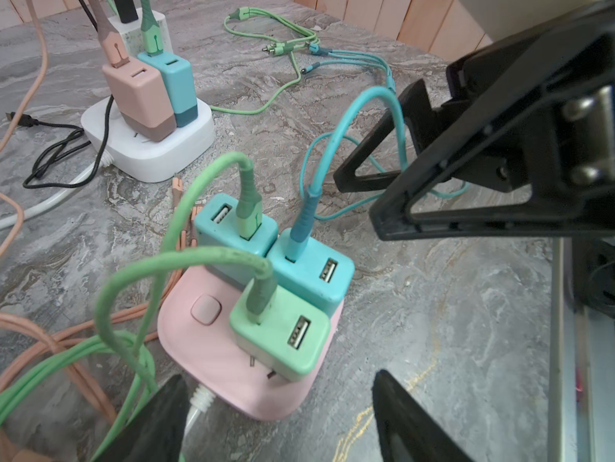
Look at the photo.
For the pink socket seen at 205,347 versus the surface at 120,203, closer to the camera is the pink socket seen at 205,347.
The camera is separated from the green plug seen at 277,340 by 104 millimetres.
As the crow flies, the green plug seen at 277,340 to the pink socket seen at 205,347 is 60 millimetres.
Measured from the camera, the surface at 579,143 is 98 millimetres away.
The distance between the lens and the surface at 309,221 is 112 millimetres.
